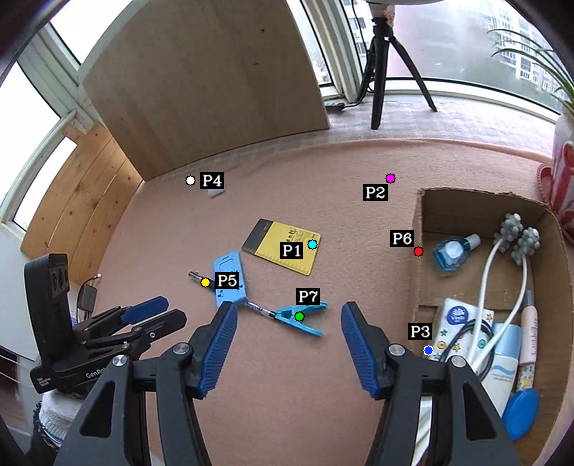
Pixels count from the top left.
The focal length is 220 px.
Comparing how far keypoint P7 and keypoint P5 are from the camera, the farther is keypoint P5.
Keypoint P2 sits 249 mm from the camera.
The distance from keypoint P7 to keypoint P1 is 81 mm.
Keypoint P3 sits 137 mm from the camera.
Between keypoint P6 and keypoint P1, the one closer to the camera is keypoint P6.
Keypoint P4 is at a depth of 423 mm.
